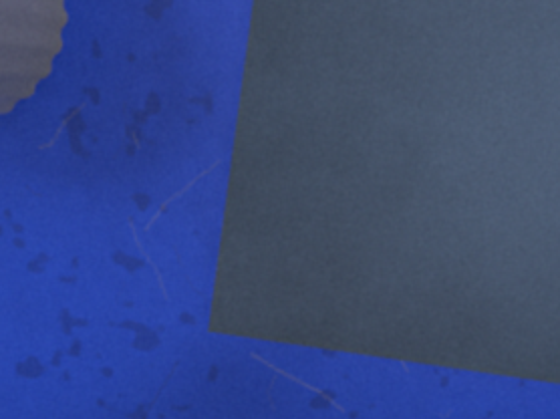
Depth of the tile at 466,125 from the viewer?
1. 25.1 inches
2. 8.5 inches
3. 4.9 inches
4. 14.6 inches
3. 4.9 inches
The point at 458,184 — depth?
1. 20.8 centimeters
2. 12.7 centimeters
2. 12.7 centimeters
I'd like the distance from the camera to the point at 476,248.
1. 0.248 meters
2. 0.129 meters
2. 0.129 meters
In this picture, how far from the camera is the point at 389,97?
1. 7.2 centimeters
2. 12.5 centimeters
2. 12.5 centimeters
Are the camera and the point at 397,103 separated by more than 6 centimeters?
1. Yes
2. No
1. Yes
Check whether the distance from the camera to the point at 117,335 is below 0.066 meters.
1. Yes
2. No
2. No
